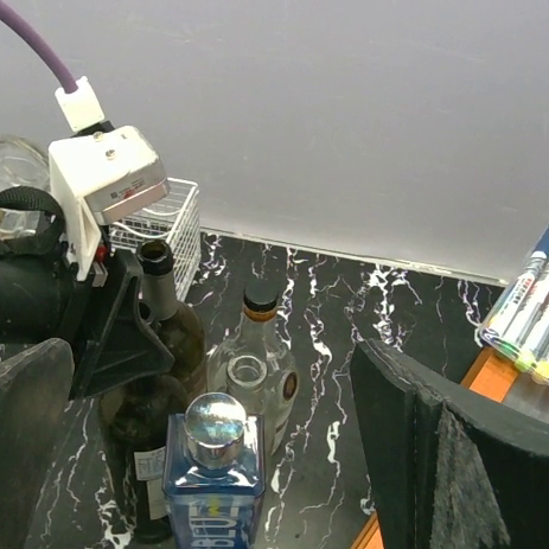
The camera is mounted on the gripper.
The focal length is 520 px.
### Suppose the image is cut in two down the middle and only the right piece is saved. Is the dark bottle at x=139, y=406 in the saved piece?
[A] no [B] yes
A

### For the dark bottle at x=139, y=406 to be deleted by the crop, which half of the frame should be trimmed off, right or left?
[A] left [B] right
A

